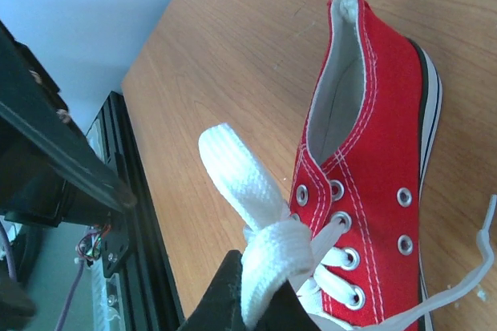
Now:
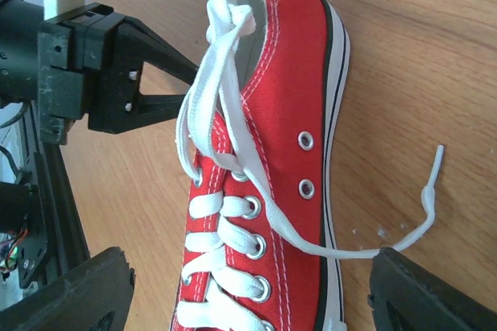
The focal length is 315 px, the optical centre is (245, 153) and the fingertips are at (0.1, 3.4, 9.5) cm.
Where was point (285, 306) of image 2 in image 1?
out of view
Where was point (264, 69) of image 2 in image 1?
[363, 127]
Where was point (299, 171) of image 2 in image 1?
[398, 226]
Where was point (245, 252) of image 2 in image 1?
[344, 302]
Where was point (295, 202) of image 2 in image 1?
[393, 258]
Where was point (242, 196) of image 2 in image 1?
[341, 248]
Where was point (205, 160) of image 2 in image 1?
[304, 211]
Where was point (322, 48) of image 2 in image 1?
[418, 101]
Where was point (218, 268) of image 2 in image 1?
[315, 311]
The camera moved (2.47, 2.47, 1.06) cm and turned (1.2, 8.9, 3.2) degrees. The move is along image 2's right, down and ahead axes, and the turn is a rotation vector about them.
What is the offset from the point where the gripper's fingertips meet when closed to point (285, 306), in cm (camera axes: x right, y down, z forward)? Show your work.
In image 1: out of view, so can't triangulate
Depth by eye: about 11.9 cm
Right of the camera = (x - centre x) * depth / focal length = (285 - 245) * 11.9 / 315 = 1.5 cm
Down from the camera = (y - centre y) * depth / focal length = (306 - 153) * 11.9 / 315 = 5.8 cm
From the fingertips = (right, down, depth) - fingertips = (1.5, 5.8, 11.9) - (0.1, 3.4, 9.5) = (1.4, 2.4, 2.4) cm
Between the fingers? no
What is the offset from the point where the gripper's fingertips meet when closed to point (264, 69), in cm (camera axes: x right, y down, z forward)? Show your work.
In image 1: (363, 127)
Lens distortion: small
With the camera's turn undone = (363, 127) rotated by (-1.2, -8.9, -3.2) degrees = (308, 130)
Shift in y = 130 - 69 = 61 px
Pixels from centre = 130 - 153 = -23 px
Depth = (focal length * move down - pixels from centre * move ahead) / shift = (315 * 2.47 - (-23) * 1.06) / 61 = (778.05 - (-24.38)) / 61 = 802.43 / 61 = 13.2 cm
Right of the camera = (x - centre x) * depth / focal length = (264 - 245) * 13.2 / 315 = 0.8 cm
Down from the camera = (y - centre y) * depth / focal length = (69 - 153) * 13.2 / 315 = -3.5 cm
From the fingertips = (right, down, depth) - fingertips = (0.8, -3.5, 13.2) - (0.1, 3.4, 9.5) = (0.7, -6.9, 3.7) cm
Between the fingers? no
